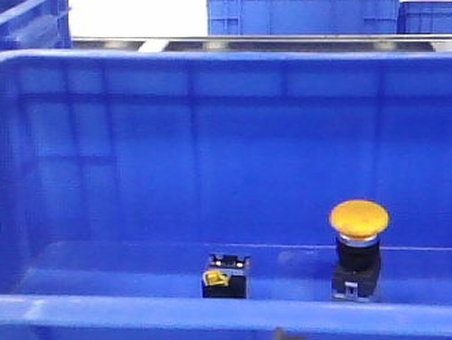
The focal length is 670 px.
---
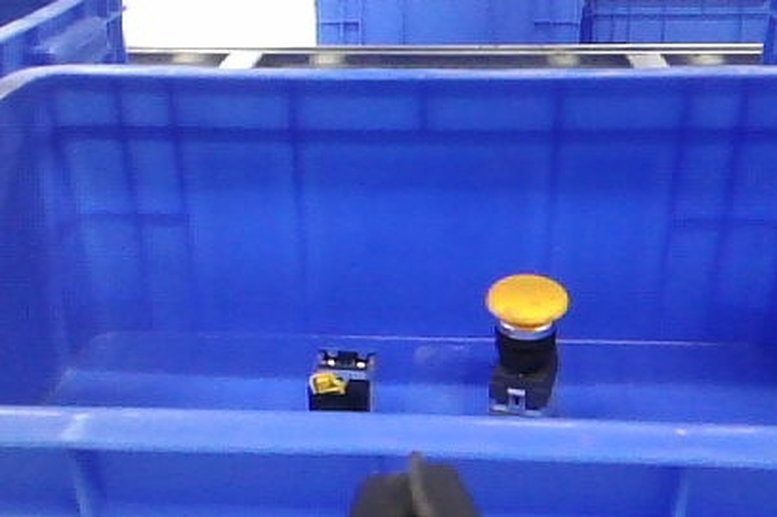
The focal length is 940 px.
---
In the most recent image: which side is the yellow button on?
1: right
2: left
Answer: 1
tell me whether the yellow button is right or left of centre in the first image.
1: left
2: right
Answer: 2
